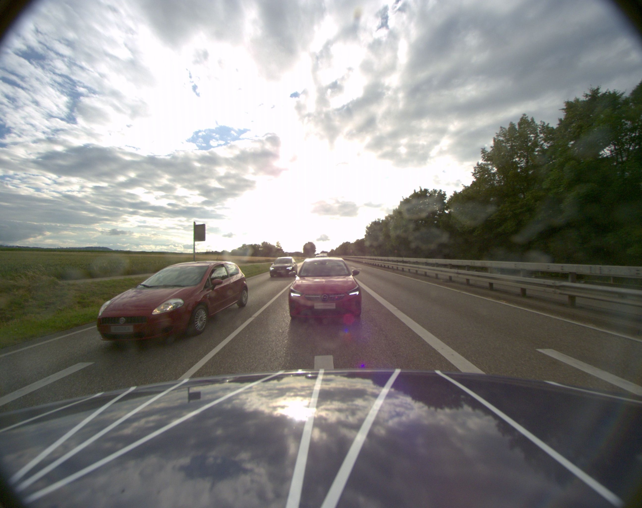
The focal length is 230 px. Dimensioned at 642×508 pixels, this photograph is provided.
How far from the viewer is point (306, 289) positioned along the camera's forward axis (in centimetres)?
516

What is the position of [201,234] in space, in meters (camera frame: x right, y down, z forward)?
(-7.06, -1.31, 13.20)

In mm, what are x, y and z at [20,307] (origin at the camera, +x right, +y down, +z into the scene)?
(-9861, 1657, 7377)

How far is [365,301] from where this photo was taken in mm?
7888

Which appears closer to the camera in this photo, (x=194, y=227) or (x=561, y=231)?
(x=194, y=227)

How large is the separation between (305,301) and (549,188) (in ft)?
62.0

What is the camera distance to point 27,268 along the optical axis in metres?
12.9

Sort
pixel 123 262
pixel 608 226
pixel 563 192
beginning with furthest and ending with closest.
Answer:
pixel 123 262 → pixel 608 226 → pixel 563 192

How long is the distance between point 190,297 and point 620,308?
8.35 meters

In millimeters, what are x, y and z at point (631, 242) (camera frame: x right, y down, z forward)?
(16579, -755, 12078)

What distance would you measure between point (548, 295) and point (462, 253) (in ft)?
93.5

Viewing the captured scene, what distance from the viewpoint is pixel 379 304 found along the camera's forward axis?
726 centimetres

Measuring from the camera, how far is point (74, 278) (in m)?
12.9

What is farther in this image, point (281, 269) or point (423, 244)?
point (423, 244)

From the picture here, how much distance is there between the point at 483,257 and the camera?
26396mm

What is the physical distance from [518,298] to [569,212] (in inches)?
484

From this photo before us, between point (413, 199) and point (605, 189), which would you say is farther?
point (413, 199)

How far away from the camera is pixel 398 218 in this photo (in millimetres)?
45700

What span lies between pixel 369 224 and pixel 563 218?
59.0 meters

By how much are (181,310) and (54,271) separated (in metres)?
15.1

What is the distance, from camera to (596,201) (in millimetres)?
15501

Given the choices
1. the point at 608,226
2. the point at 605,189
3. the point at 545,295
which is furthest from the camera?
the point at 608,226

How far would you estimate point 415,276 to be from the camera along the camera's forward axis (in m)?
14.4
